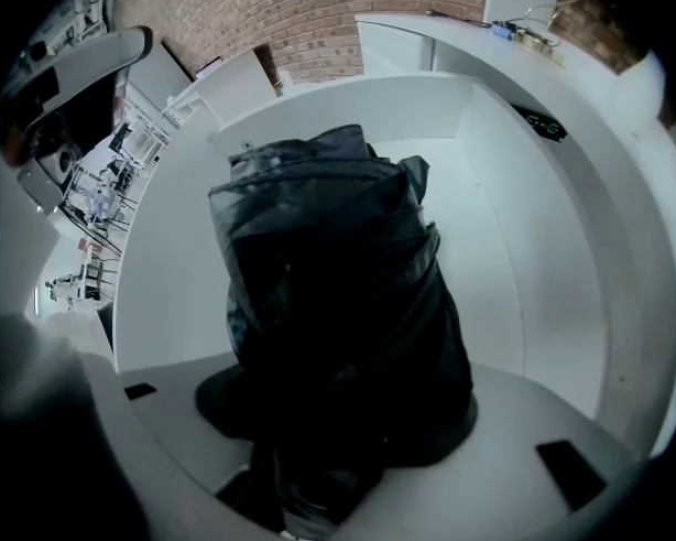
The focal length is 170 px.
Operator: how much farther is the surface at (x=405, y=143) compared to the surface at (x=320, y=115)
Use cm. Roughly is fine.
Robot: About 3 centimetres
Operator: What's the distance to the surface at (x=334, y=117) from the camera position in cm? Roughly is fine.
Robot: About 14 centimetres
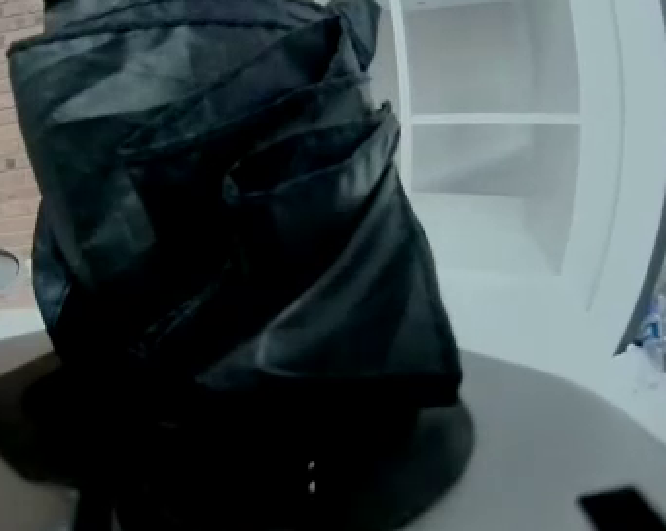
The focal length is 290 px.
Operator: What's the distance to the surface at (x=474, y=55) from the camera position in cm? Roughly is fine.
Robot: About 53 centimetres
